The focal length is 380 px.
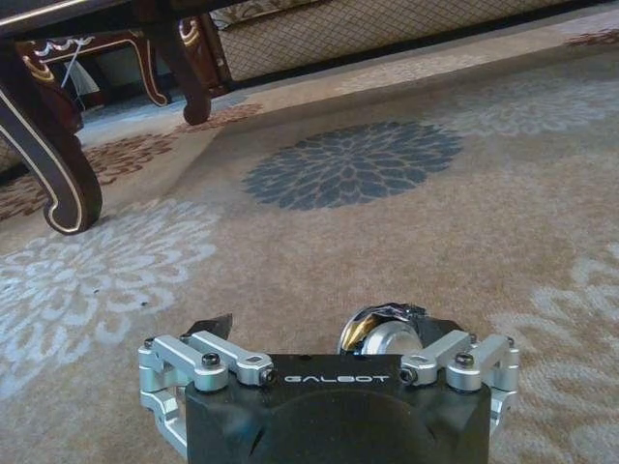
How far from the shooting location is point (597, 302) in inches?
11.31

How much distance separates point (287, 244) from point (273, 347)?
0.168 meters

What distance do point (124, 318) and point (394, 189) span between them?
374mm

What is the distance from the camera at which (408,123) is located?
0.761m

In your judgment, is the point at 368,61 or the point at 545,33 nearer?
the point at 545,33

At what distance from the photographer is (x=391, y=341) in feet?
0.771

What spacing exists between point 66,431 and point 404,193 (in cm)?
44.2

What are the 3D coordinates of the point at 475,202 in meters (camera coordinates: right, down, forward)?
(0.202, -0.039, 0.449)

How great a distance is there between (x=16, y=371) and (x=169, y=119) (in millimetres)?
1261

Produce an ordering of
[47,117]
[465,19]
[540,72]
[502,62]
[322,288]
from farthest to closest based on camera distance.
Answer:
[465,19] > [502,62] > [540,72] > [47,117] > [322,288]

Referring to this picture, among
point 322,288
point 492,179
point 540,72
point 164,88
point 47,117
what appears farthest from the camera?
point 164,88

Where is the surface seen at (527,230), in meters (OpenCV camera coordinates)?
(0.226, -0.005, 0.382)

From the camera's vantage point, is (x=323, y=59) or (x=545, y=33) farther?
(x=323, y=59)

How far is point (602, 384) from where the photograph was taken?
9.20 inches

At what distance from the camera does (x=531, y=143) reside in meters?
0.549

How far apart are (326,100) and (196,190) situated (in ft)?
1.911

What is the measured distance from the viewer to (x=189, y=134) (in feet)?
3.747

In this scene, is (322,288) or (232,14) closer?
(322,288)

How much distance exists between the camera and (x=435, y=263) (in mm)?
371

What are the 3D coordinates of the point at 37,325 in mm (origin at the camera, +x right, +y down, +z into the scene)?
(-317, 107, 443)

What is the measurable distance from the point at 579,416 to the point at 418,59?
4.519ft

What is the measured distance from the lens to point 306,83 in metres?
1.462

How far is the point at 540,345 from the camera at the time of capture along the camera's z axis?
0.876 ft
